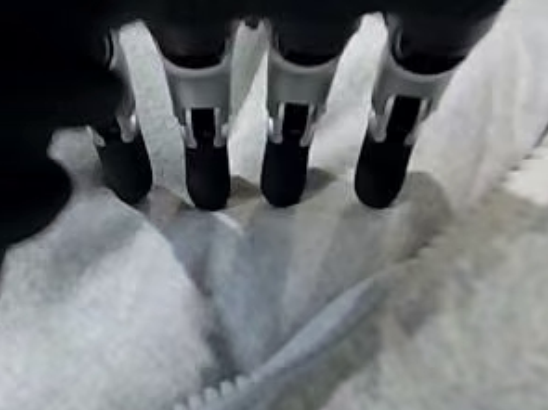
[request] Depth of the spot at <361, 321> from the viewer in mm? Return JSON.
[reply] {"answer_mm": 134}
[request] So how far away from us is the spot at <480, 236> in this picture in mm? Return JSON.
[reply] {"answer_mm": 150}
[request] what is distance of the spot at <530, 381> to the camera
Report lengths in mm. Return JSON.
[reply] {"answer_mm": 127}
